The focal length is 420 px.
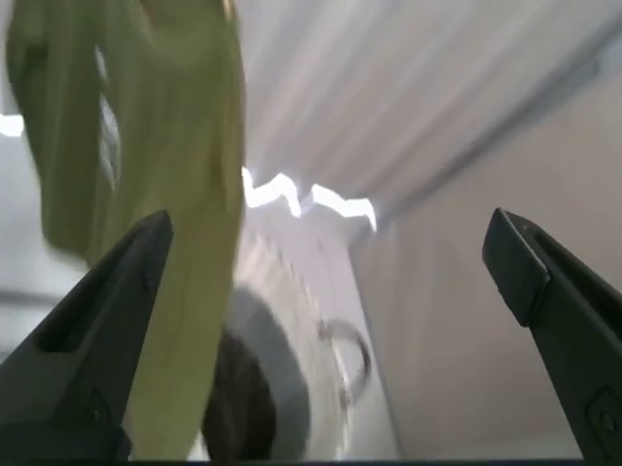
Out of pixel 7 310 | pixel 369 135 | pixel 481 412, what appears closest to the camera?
pixel 7 310

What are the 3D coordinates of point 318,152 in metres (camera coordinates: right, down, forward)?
(0.021, -0.292, 1.510)

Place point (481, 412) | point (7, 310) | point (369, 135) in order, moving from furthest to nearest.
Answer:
1. point (369, 135)
2. point (481, 412)
3. point (7, 310)

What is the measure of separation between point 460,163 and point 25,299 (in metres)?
1.365

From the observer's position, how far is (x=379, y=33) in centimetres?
112.7

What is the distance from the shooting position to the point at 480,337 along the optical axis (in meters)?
1.223

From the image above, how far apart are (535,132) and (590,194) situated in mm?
260

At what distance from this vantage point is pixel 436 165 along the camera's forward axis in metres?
1.621

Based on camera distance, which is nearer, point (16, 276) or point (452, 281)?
point (16, 276)

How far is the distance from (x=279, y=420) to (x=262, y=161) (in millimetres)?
893

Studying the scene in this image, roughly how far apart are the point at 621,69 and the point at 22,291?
1.604 m

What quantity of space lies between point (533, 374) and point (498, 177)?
0.577m

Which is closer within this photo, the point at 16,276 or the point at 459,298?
the point at 16,276

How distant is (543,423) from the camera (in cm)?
103.1

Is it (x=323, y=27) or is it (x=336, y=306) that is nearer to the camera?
(x=323, y=27)

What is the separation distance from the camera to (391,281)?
1.570 meters

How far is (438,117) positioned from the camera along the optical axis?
4.636 ft

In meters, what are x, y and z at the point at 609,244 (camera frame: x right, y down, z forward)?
(0.707, 0.026, 1.005)

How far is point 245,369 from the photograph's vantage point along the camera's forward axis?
1061 millimetres

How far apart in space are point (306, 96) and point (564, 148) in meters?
0.743

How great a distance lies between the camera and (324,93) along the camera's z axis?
128.6 cm

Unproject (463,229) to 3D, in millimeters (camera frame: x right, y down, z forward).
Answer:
(488, -11, 1367)

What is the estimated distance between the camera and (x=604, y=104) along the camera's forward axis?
109.0cm
